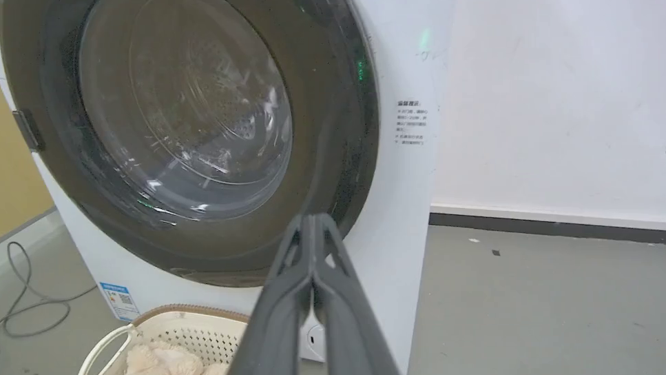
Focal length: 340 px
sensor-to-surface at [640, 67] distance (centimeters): 73
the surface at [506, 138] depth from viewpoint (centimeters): 86
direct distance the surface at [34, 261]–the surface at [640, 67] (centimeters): 165
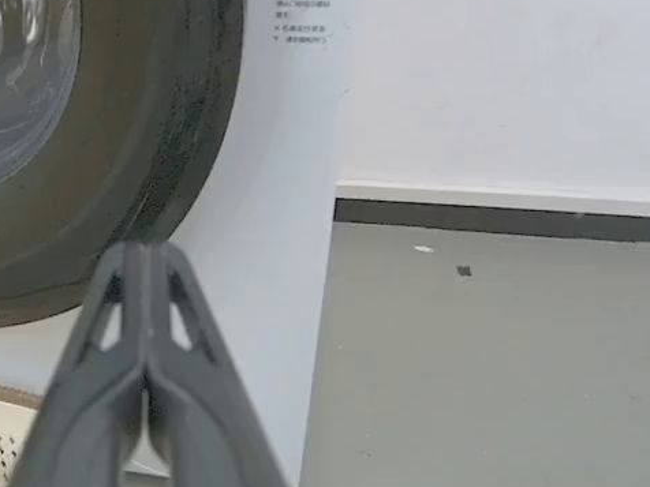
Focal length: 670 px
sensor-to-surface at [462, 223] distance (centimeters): 108
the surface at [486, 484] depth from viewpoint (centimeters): 73
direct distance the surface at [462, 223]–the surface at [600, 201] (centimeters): 18
